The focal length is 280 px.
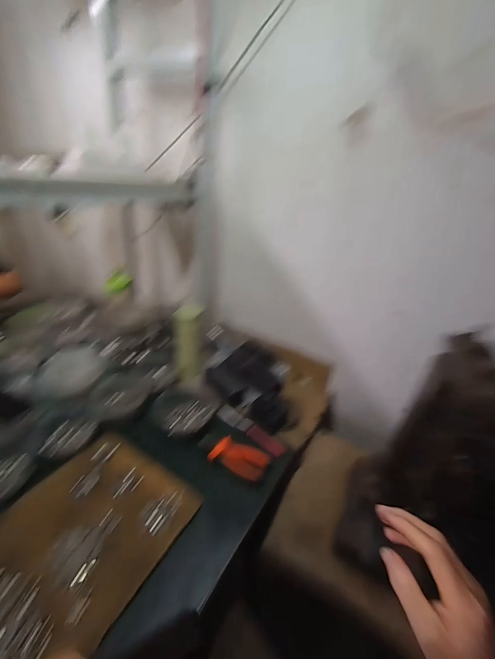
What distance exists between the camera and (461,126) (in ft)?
1.422

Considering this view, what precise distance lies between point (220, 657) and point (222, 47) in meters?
1.060

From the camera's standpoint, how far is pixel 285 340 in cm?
77.7

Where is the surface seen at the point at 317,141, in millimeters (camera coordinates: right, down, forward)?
(150, -402, 594)

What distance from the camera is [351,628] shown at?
397mm

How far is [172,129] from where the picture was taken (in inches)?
32.25

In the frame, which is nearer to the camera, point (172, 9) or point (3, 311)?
point (172, 9)

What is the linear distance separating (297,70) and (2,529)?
3.196 feet

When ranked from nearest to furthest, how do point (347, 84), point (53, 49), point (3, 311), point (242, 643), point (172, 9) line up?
1. point (242, 643)
2. point (347, 84)
3. point (172, 9)
4. point (53, 49)
5. point (3, 311)

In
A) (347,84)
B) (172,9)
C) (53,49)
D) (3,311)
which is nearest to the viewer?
(347,84)

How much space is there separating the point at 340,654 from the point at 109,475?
448mm

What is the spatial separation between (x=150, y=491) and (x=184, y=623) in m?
0.201

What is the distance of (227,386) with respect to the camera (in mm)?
729

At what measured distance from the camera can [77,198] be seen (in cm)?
116.8

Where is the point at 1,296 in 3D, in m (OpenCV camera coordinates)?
(-0.955, -0.130, 1.076)

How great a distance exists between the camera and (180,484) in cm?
51.5

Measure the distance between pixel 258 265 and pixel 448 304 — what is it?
1.442 feet

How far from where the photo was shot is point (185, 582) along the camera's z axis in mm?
401

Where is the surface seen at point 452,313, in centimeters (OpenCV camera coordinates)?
(39.8, -3.1, 53.7)

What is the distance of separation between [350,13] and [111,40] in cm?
60.6

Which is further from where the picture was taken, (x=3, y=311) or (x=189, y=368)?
(x=3, y=311)

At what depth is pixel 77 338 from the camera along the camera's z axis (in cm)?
87.3

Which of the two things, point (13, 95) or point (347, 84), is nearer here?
point (347, 84)
